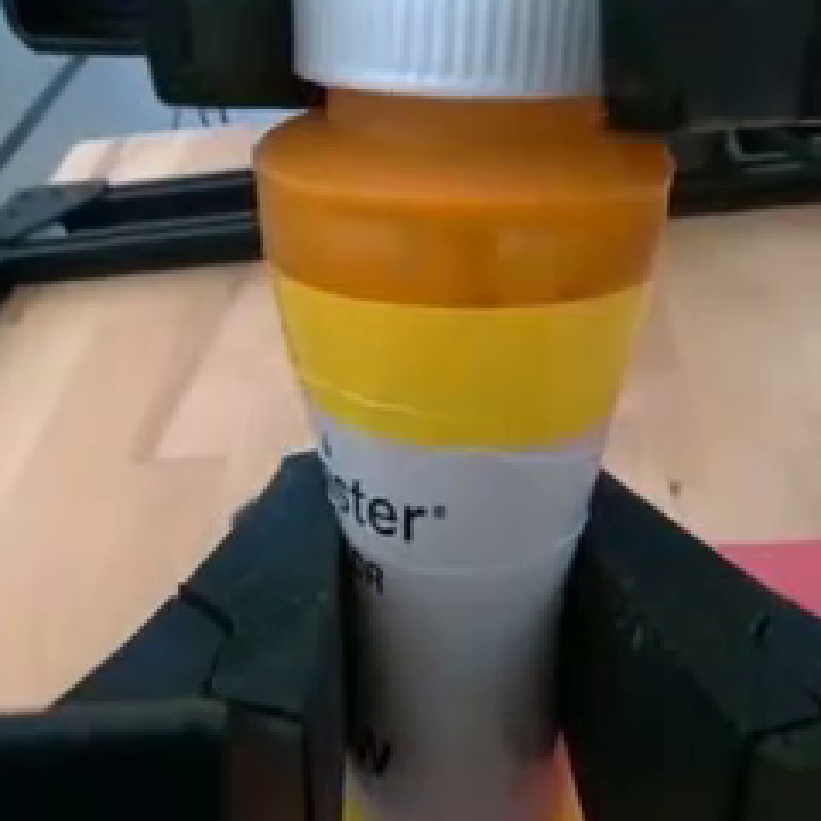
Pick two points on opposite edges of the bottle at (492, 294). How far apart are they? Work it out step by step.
True size ~ 2.6 cm
Endpoints: (278, 294), (644, 294)
Size in pixels = 644 - 278 = 366 px
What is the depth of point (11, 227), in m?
0.631
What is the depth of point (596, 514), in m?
0.090
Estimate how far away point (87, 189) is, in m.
0.653
